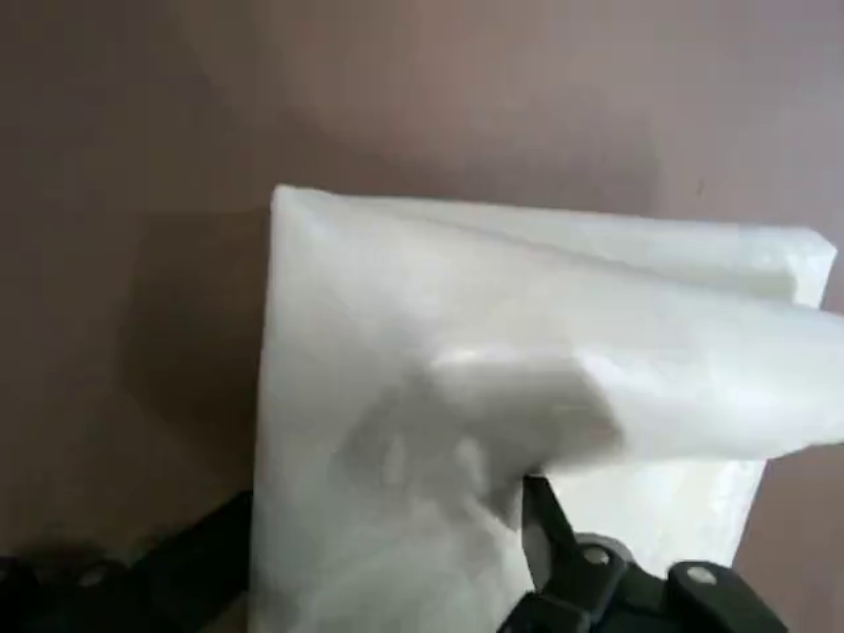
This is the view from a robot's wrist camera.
Q: Lateral shift needed to align the end effector with the cloth at (528, 343)?
A: right by 3.4 cm
Q: My hand camera: how far up or down to the cloth at (528, 343) from my aim?
A: up by 4.9 cm
